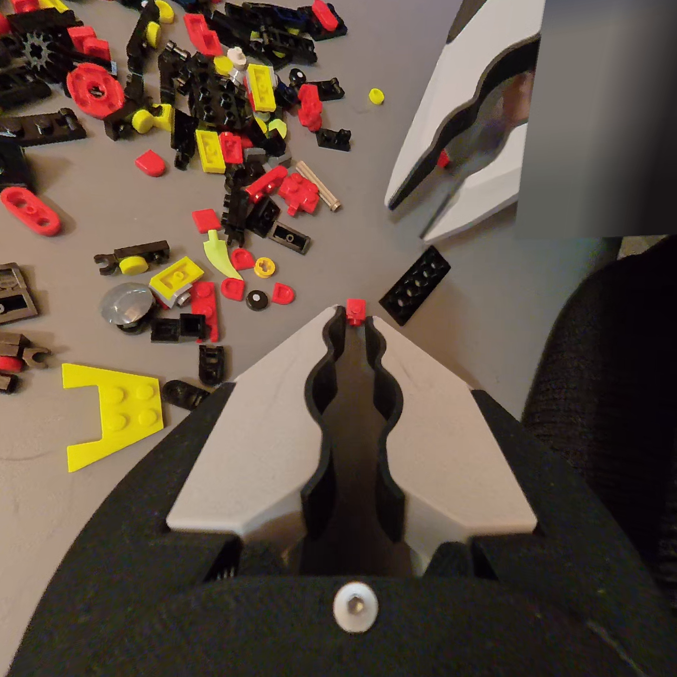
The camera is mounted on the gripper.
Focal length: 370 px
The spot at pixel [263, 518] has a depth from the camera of 0.065 meters.
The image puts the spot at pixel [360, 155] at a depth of 0.192 meters.
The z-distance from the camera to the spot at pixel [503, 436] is 0.078 meters.
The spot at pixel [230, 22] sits 0.170 meters from the camera.
